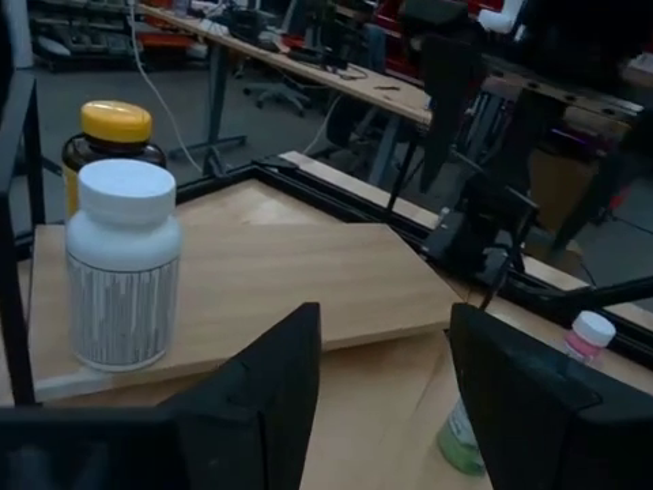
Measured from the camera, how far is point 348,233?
1.815ft

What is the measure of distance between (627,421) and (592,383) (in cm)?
1.3

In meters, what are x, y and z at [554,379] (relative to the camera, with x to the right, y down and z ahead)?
(0.035, 0.021, 0.066)

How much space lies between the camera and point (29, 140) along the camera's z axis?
1.232ft

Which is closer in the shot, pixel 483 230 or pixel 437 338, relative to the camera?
pixel 437 338

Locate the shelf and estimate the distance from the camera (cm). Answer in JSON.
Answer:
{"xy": [308, 272], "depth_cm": 45.6}

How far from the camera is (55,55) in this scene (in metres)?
3.192

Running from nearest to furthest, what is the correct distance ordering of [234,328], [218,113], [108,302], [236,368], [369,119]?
[236,368] → [108,302] → [234,328] → [218,113] → [369,119]

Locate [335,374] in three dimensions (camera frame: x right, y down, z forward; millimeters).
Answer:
(9, 120, 406)

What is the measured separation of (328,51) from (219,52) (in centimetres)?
65.8

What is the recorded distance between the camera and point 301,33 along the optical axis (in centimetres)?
255.4

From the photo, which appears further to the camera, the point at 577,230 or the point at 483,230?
the point at 483,230

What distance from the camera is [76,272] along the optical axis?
0.860ft

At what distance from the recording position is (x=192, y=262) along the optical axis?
1.391ft

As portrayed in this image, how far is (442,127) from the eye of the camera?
0.235 m

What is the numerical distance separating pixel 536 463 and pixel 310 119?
3.898m

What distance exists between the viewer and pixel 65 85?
3108 millimetres

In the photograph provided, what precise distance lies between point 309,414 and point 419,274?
43.3 centimetres
